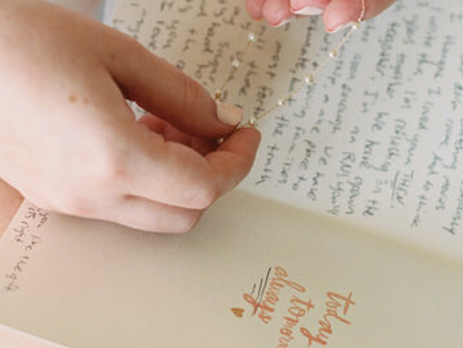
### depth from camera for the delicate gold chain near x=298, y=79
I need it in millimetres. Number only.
746

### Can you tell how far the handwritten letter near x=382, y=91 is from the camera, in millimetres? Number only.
743

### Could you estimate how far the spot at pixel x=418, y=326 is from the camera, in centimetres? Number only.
67.2

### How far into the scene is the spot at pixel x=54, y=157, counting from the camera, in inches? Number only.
25.1

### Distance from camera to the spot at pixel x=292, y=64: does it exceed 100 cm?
no

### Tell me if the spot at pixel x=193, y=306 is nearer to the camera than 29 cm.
no

